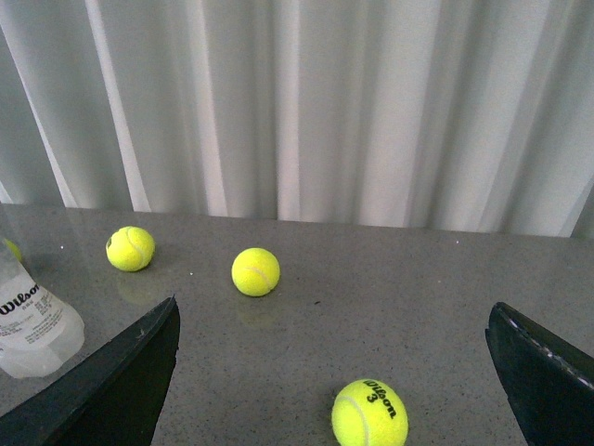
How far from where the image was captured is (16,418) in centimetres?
6.0

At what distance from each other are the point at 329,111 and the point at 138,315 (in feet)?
1.395

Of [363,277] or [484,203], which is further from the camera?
[484,203]

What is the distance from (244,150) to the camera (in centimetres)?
66.4

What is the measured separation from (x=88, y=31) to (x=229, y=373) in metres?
0.566

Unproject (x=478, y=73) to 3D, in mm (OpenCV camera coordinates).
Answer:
(287, -243, 581)

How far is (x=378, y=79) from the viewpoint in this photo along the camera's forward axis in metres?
0.586

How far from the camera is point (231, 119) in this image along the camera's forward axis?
2.062 feet

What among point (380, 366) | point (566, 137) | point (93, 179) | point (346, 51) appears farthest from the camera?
point (93, 179)

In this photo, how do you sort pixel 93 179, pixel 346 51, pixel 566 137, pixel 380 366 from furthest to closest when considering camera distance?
1. pixel 93 179
2. pixel 566 137
3. pixel 346 51
4. pixel 380 366

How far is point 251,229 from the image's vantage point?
0.691m

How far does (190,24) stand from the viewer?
0.562 m

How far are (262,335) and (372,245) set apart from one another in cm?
27.8

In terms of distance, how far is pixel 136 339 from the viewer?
0.261ft

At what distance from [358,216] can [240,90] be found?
12.52 inches

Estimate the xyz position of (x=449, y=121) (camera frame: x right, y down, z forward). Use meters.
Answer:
(0.261, -0.182, 0.631)

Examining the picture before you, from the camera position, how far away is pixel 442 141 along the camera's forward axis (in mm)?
651

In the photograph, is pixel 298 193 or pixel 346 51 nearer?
pixel 346 51

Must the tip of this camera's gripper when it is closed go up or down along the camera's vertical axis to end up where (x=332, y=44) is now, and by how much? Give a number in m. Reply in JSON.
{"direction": "up", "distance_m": 0.301}

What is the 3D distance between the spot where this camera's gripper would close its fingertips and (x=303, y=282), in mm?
463

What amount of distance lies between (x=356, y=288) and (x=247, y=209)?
29.1 centimetres

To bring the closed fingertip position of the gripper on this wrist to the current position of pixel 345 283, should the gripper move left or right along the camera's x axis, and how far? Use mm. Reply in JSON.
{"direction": "right", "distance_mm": 65}

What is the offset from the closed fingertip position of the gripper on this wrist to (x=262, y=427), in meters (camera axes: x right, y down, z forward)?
(-0.042, 0.174, 0.260)

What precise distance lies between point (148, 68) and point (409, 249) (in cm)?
53.8

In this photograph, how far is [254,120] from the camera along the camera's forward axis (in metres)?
0.642

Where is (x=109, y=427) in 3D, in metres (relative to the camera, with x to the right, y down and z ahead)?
(-0.036, 0.038, 0.070)

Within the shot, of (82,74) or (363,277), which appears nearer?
(363,277)
